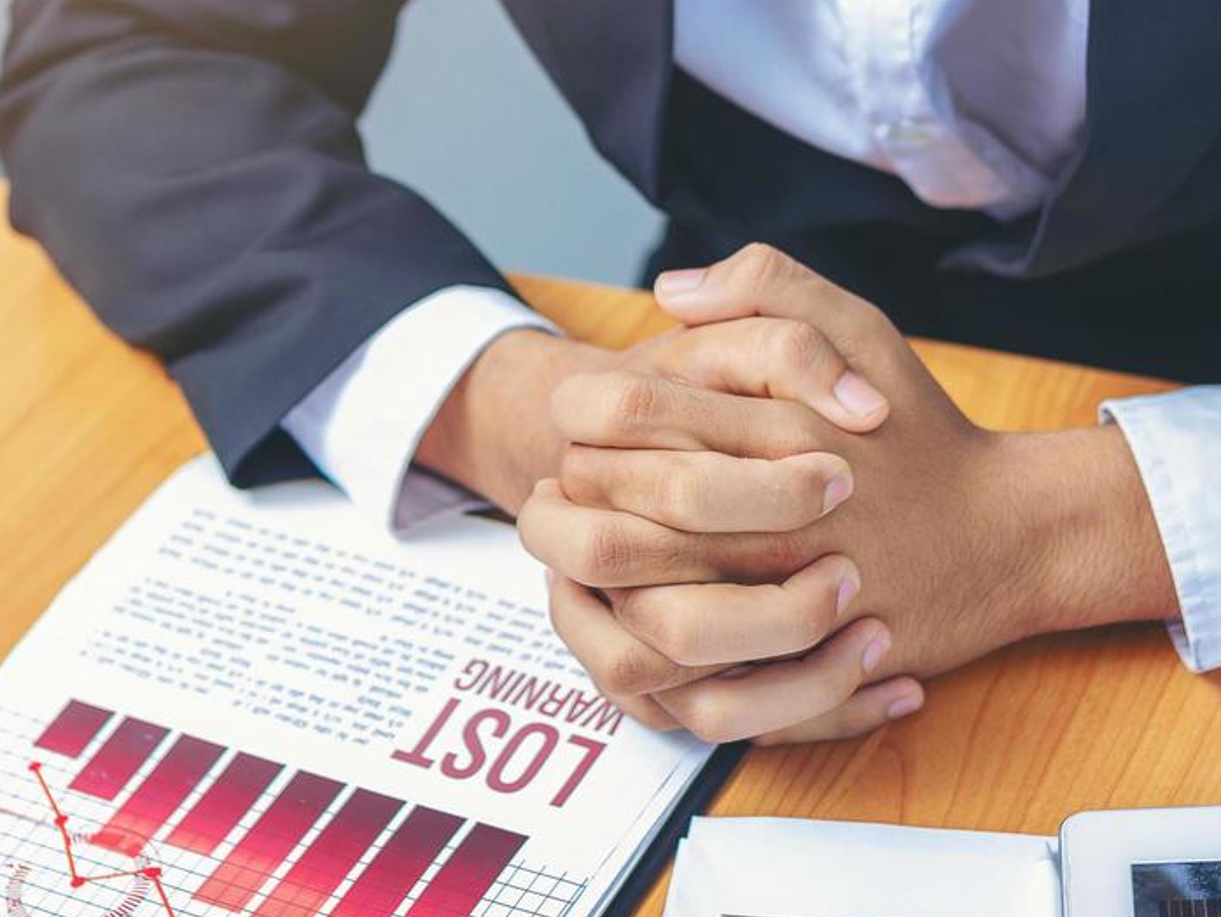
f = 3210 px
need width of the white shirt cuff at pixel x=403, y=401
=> 0.078 m
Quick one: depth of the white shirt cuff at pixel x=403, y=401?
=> 1.020 m
